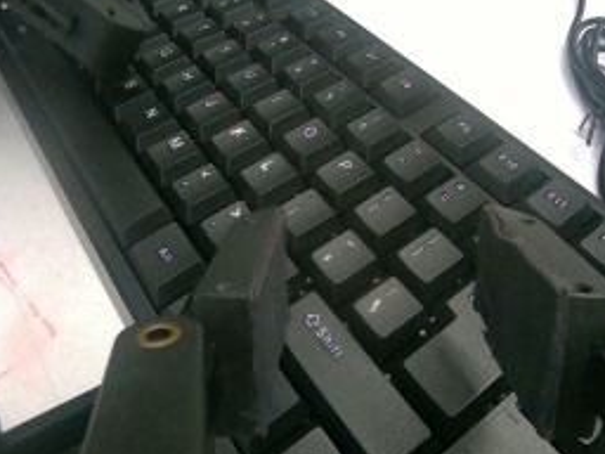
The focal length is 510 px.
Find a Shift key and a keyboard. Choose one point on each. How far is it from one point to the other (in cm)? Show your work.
Shift key: pixel (376, 429), depth ~ 11.3 cm
Keyboard: pixel (270, 109), depth ~ 17.5 cm
Difference across the image ~ 8.9 cm
Depth difference = 17.5 - 11.3 = 6.2 cm
Distance = sqrt(difference across the image**2 + depth difference**2) = sqrt(8.9**2 + 6.2**2) = 10.8 cm
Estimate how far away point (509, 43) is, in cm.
23.0
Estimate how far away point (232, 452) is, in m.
0.115
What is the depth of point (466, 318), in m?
0.127
